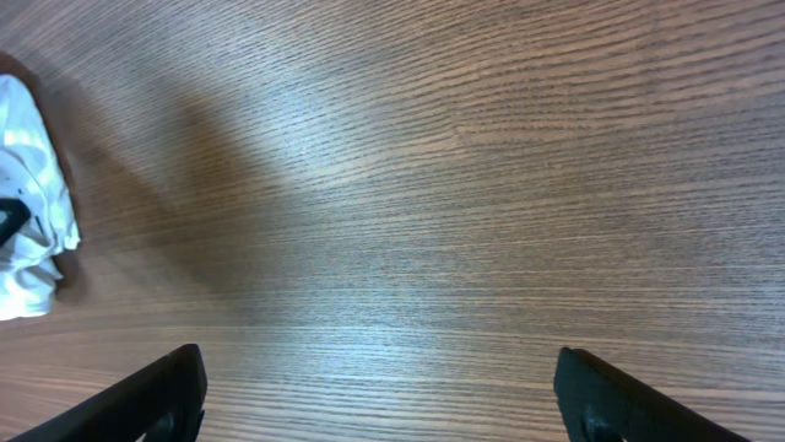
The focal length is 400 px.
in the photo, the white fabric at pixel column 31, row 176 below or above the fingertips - Above
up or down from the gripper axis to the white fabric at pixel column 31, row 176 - Down
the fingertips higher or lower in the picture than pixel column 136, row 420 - Higher
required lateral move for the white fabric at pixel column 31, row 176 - Left
